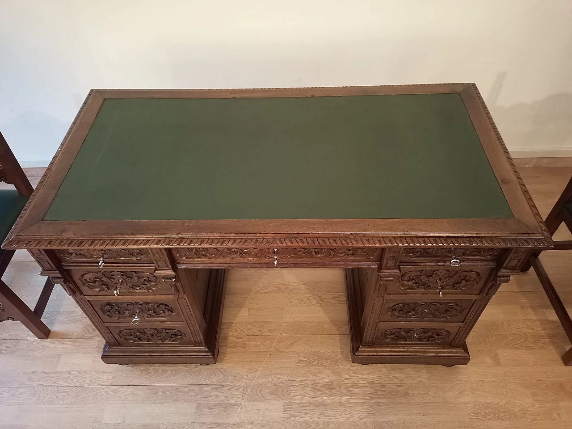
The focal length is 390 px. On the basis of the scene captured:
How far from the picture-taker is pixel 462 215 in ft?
3.23

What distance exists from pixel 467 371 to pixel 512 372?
0.16 m

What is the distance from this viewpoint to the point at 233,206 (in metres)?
1.03

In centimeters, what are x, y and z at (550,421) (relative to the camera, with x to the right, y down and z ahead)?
(92, 72, 134)

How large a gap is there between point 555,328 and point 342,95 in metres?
1.26

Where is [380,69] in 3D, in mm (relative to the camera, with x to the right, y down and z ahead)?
(417, -637, 1715)

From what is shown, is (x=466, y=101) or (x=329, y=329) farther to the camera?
(x=329, y=329)

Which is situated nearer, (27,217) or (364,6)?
(27,217)

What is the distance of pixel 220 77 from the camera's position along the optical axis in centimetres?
175

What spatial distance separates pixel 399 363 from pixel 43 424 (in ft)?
4.29

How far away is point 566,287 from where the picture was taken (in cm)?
168

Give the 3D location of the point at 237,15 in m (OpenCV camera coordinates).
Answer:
(-0.19, -0.79, 1.54)

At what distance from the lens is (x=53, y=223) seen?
100cm

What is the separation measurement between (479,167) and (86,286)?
3.94 feet

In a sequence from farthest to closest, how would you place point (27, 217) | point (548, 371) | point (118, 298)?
1. point (548, 371)
2. point (118, 298)
3. point (27, 217)

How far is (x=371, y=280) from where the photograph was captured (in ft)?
4.02

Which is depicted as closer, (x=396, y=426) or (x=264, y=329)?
(x=396, y=426)

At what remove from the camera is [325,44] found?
1622 millimetres

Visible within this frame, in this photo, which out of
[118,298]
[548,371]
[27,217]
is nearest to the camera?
[27,217]

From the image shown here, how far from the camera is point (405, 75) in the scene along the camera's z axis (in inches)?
68.3

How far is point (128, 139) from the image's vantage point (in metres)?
1.22

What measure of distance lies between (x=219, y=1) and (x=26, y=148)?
136 cm

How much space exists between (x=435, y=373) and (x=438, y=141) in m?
0.87
